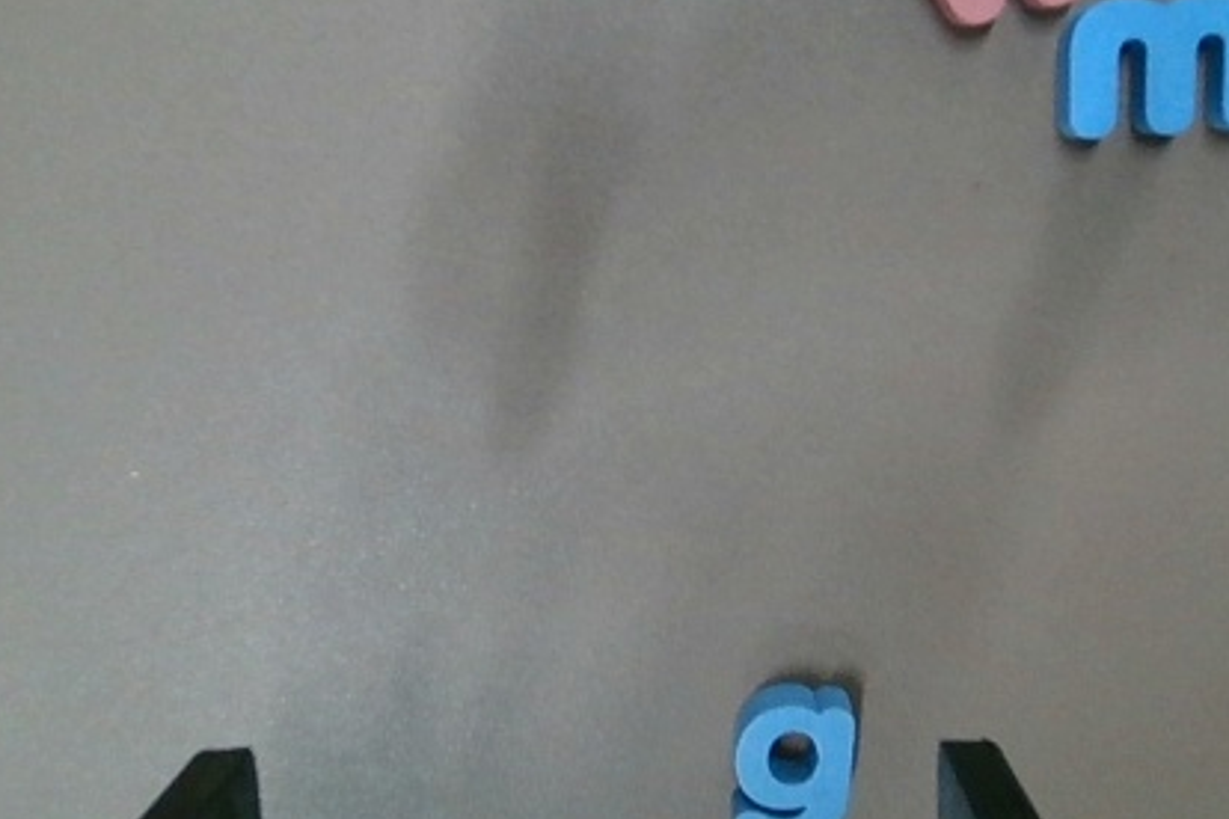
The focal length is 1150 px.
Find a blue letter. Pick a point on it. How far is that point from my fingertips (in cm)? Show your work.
Where the fingertips would meet: at (601, 761), depth ≈ 16.4 cm
Blue letter: at (1227, 28), depth ≈ 19.9 cm
Forward = object depth - fingertip depth = 19.9 - 16.4 = 3.5 cm
Right of the fingertips ≈ 10.6 cm
Down from the fingertips ≈ -11.5 cm
Distance = sqrt(forward^2 + right^2 + down^2) = sqrt(3.5^2 + 10.6^2 + (-11.5)^2) = 16.0 cm
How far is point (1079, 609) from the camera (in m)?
0.231
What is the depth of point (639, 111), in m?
0.209
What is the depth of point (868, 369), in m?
0.220
